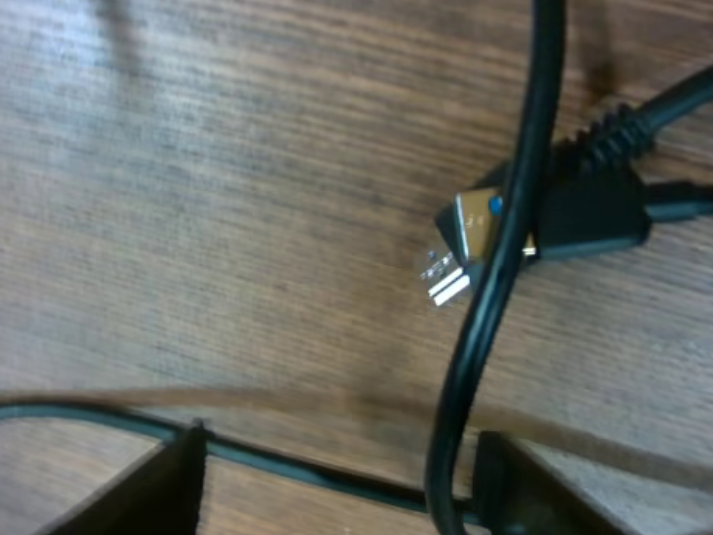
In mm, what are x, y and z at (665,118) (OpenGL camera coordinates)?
(63, 30, -102)

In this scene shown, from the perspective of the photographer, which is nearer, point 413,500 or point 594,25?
point 594,25

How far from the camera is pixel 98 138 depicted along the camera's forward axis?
4.91 inches

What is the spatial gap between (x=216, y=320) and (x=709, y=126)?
0.122m

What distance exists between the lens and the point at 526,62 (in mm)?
107

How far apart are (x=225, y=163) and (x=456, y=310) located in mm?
67

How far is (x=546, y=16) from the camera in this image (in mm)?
86

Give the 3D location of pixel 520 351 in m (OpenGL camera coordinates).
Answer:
(0.040, -0.020, -0.123)

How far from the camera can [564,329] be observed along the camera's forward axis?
12.0 cm

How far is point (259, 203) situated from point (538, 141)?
67 mm

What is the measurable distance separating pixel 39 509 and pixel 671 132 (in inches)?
8.13

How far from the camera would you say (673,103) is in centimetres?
10.2

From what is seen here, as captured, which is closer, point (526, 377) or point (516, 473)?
point (516, 473)

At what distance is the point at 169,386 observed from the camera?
0.140 meters

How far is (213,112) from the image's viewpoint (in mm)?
119

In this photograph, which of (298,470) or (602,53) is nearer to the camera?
(602,53)

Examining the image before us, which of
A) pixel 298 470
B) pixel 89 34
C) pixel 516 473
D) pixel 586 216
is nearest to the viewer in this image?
pixel 516 473

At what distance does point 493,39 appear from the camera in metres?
0.107

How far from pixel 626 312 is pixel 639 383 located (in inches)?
0.73

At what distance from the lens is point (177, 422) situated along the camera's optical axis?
0.142m

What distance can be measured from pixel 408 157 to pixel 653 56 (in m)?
0.053

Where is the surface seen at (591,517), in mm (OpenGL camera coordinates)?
(29, -31, -62)

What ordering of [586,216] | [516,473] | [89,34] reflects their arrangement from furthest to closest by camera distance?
[89,34], [586,216], [516,473]
